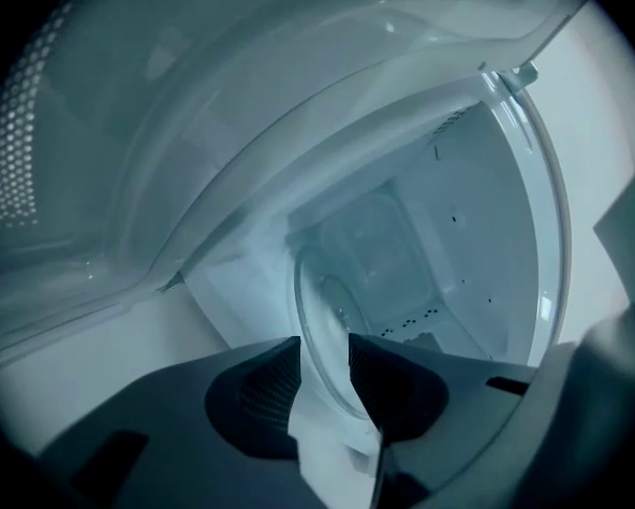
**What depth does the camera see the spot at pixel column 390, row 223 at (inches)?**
11.1 in

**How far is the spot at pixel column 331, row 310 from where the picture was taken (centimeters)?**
22.7 cm

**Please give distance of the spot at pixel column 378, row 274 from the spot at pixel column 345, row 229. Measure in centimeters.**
11.2 cm

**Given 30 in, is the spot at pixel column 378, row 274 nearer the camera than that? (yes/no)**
yes

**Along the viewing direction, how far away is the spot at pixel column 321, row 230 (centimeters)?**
31.7 cm

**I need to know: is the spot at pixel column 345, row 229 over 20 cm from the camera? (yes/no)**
yes

